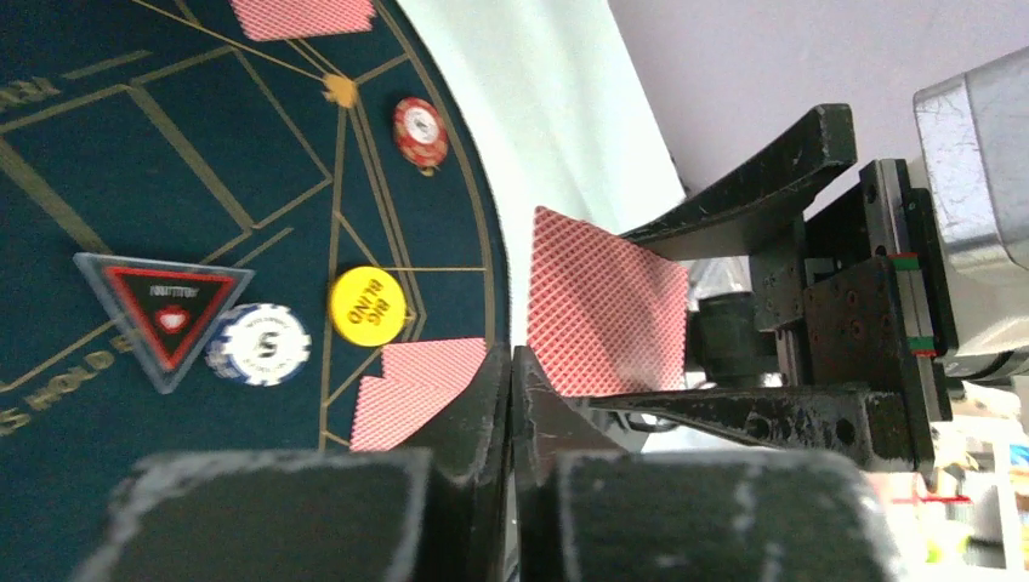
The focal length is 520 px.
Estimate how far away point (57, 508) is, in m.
0.216
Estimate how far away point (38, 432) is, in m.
0.215
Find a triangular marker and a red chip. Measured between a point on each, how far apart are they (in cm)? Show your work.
Triangular marker: pixel (161, 297), depth ~ 24.5 cm
Red chip: pixel (419, 133), depth ~ 36.9 cm
Offset in the image plane ~ 15.1 cm
Depth offset = 36.9 - 24.5 = 12.4 cm
Straight-line distance = sqrt(offset in the image plane**2 + depth offset**2) = sqrt(15.1**2 + 12.4**2) = 19.5 cm
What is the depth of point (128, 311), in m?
0.235
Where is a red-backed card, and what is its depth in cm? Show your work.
Location: (606, 287)
Edges: (603, 395), (611, 234)
Apparent size = sqrt((611 - 603)**2 + (395 - 234)**2) = 161 px
True size ~ 6.3 cm
Distance from the camera = focal length * true size / apparent size = 520 * 6.3 / 161 = 20.3 cm
